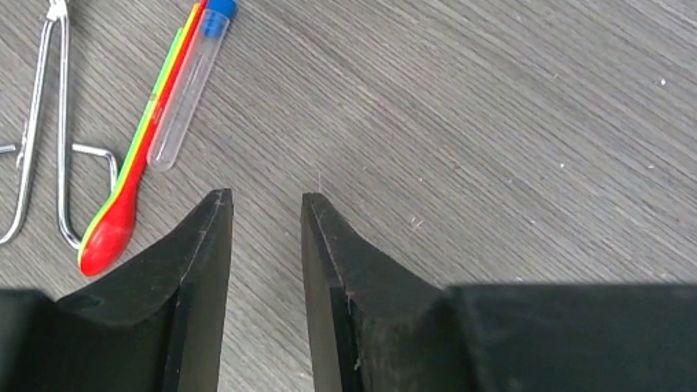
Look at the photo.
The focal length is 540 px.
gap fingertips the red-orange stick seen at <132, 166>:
11.0 centimeters
